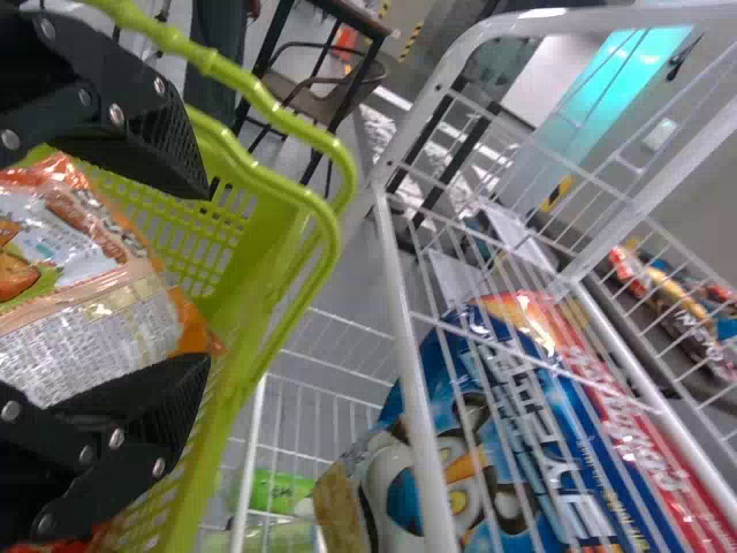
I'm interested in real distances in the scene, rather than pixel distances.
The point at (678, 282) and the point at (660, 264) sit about 12.8 cm from each other.
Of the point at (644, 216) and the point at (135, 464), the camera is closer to the point at (135, 464).
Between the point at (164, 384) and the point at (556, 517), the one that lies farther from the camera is the point at (556, 517).
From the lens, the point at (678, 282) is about 142.0 cm away.
